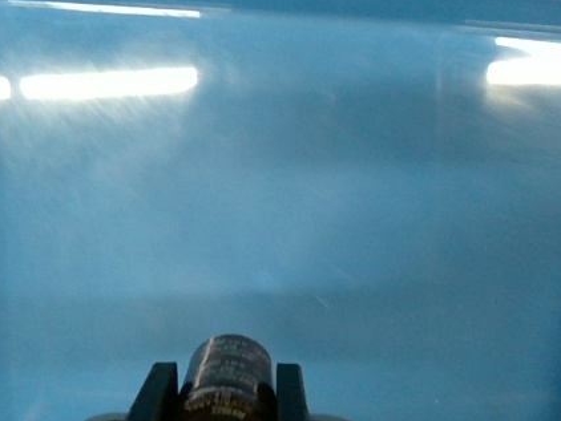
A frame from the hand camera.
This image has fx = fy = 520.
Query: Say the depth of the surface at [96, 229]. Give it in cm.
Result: 21.0
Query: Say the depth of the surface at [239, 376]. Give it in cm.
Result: 13.6
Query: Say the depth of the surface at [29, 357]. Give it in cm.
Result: 22.2
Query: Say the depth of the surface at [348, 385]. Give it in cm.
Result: 22.9
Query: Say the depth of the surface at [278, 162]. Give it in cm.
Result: 20.8
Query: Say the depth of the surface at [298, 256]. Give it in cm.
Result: 21.6
